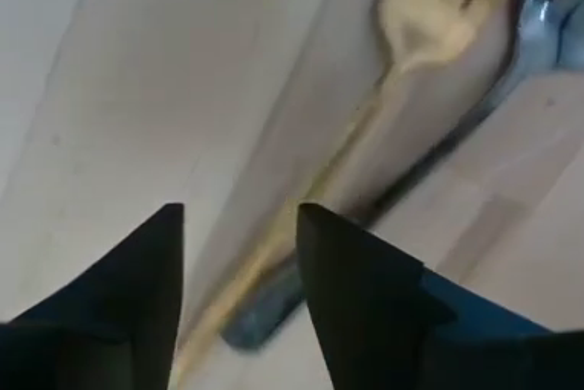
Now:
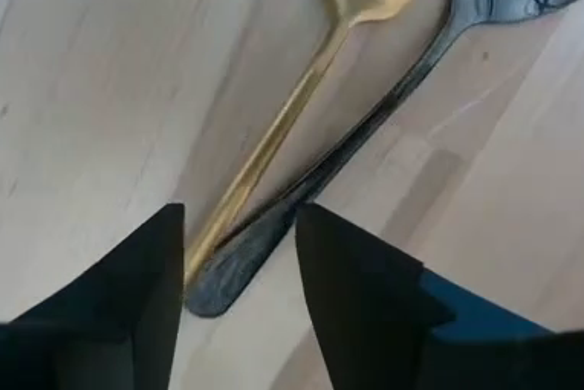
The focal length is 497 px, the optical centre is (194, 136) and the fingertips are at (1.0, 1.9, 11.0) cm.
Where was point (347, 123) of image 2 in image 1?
[400, 163]
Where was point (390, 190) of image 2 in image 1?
[444, 231]
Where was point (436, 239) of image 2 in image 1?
[493, 282]
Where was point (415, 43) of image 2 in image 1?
[473, 88]
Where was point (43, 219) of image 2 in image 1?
[87, 244]
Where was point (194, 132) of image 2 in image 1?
[241, 165]
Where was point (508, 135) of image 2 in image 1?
[573, 185]
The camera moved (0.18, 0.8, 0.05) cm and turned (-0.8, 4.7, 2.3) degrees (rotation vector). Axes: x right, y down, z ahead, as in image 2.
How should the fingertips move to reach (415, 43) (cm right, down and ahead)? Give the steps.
In image 1: (473, 88)
Lens distortion: small
With the camera's turn undone = (473, 88) rotated by (0.8, -4.7, -2.3) degrees = (420, 73)
Shift in y = 73 - 43 = 30 px
Pixels from centre = 73 - 136 = -63 px
Depth = (focal length · move down - pixels from centre · move ahead) / shift = (497 · 0.8 - (-63) · 0.05) / 30 = (397.6 - (-3.15)) / 30 = 400.75 / 30 = 13.4 cm
Right of the camera = (x - centre x) · depth / focal length = (415 - 194) · 13.4 / 497 = 6.0 cm
Down from the camera = (y - centre y) · depth / focal length = (43 - 136) · 13.4 / 497 = -2.5 cm
From the fingertips = (right, down, depth) - fingertips = (6.0, -2.5, 13.4) - (1.0, 1.9, 11.0) = (5.0, -4.4, 2.4) cm
If I closed now, would that point be between the fingertips? no
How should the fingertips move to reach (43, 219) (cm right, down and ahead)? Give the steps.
In image 1: (87, 244)
Lens distortion: small
With the camera's turn undone = (87, 244) rotated by (0.8, -4.7, -2.3) degrees = (48, 244)
Shift in y = 244 - 219 = 25 px
Pixels from centre = 244 - 136 = 108 px
Depth = (focal length · move down - pixels from centre · move ahead) / shift = (497 · 0.8 - 108 · 0.05) / 25 = (397.6 - 5.4) / 25 = 392.2 / 25 = 15.7 cm
Right of the camera = (x - centre x) · depth / focal length = (43 - 194) · 15.7 / 497 = -4.8 cm
Down from the camera = (y - centre y) · depth / focal length = (219 - 136) · 15.7 / 497 = 2.6 cm
From the fingertips = (right, down, depth) - fingertips = (-4.8, 2.6, 15.7) - (1.0, 1.9, 11.0) = (-5.8, 0.7, 4.7) cm
If I closed now, would that point be between the fingertips? no
